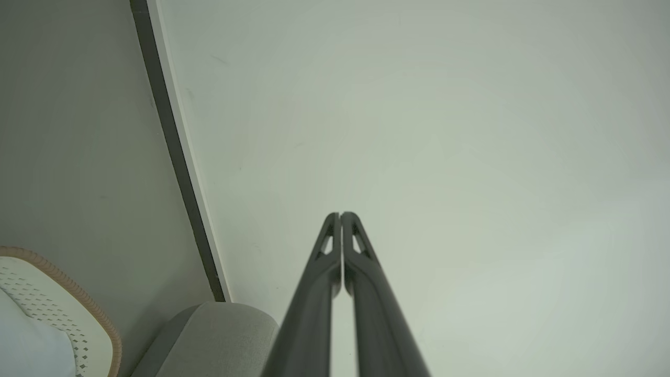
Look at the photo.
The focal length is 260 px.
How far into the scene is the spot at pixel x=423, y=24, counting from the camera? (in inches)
22.0 inches.
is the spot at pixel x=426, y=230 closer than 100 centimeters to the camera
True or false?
True.
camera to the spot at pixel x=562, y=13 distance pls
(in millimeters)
527 millimeters.
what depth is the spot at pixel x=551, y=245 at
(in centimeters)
80.5 centimeters.
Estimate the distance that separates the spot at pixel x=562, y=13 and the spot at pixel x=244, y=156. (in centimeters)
83.5 centimeters.
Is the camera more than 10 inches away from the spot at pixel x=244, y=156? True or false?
True.
